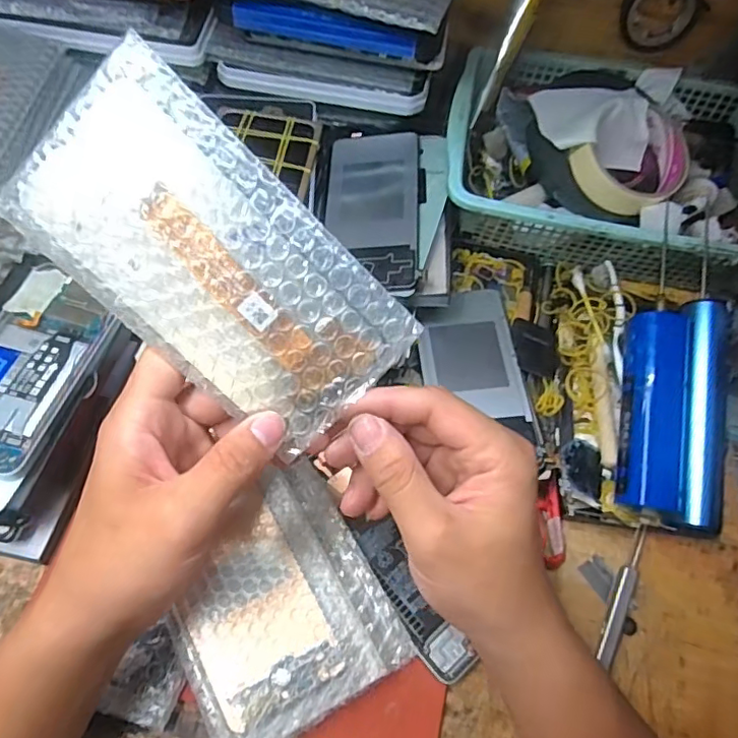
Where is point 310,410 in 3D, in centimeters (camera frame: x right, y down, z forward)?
(-2.8, 1.9, 26.3)

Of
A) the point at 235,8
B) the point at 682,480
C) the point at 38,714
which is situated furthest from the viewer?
the point at 235,8

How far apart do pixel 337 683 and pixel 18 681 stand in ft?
0.495

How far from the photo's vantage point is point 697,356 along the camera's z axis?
0.385 m

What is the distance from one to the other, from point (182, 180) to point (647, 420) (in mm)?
312

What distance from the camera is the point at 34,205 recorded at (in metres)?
0.229

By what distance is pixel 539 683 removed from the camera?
0.248 meters

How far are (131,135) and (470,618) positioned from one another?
24.8 cm

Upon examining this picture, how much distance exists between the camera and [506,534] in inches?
9.63

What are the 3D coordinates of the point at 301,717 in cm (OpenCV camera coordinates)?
(-3.5, 18.0, 28.6)

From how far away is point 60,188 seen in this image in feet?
0.752

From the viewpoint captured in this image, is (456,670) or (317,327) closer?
(317,327)

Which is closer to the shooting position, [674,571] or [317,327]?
[317,327]

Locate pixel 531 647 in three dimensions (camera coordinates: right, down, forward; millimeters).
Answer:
(71, 123, 250)

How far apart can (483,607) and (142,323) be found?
19.3 cm

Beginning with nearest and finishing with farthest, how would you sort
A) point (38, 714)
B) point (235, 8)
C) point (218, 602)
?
point (38, 714), point (218, 602), point (235, 8)

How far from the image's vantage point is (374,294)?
0.256 meters

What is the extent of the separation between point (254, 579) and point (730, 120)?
531mm

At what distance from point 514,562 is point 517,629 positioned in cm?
3.1

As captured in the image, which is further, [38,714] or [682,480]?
[682,480]

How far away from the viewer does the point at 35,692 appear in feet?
0.743

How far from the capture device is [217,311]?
247 mm

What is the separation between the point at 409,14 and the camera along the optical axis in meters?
0.385
